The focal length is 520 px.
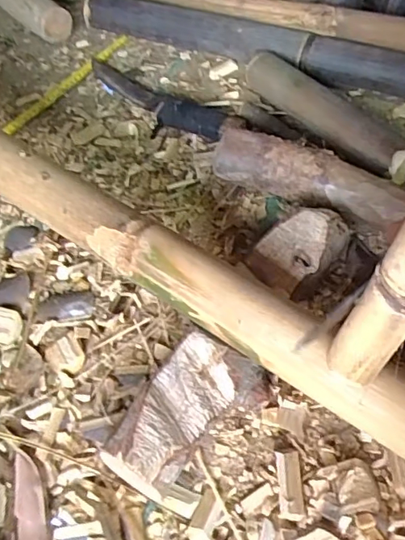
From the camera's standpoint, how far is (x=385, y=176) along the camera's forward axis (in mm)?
602

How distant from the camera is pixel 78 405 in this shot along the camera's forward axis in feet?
1.686

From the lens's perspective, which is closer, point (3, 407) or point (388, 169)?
point (3, 407)

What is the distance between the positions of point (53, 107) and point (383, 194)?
49.3 centimetres

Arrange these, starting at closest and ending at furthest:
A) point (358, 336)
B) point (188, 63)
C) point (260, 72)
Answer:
point (358, 336), point (260, 72), point (188, 63)

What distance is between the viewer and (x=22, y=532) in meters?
0.449

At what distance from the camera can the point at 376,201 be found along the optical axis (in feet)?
1.853

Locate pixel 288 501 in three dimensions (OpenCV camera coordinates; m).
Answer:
(0.073, 0.197, 0.447)

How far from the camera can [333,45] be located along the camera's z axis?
70.3cm

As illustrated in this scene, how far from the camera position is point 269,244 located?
0.545 m

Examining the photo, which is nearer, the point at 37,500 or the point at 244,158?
the point at 37,500

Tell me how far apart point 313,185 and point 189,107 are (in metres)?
0.214

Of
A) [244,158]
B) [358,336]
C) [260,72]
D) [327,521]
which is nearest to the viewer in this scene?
[358,336]

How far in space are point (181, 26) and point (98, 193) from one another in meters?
0.383

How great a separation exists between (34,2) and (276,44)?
0.393m

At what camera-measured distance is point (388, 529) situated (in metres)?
0.432

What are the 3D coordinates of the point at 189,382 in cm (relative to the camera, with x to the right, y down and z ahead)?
(-1.1, 10.1, 47.1)

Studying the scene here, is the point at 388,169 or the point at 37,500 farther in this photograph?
the point at 388,169

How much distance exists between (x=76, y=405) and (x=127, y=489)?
0.096m

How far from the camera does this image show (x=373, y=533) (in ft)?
1.420

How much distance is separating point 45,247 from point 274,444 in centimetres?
33.6

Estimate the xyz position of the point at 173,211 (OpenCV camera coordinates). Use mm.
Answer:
(-36, -72, 639)

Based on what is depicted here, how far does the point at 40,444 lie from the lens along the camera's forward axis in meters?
0.498
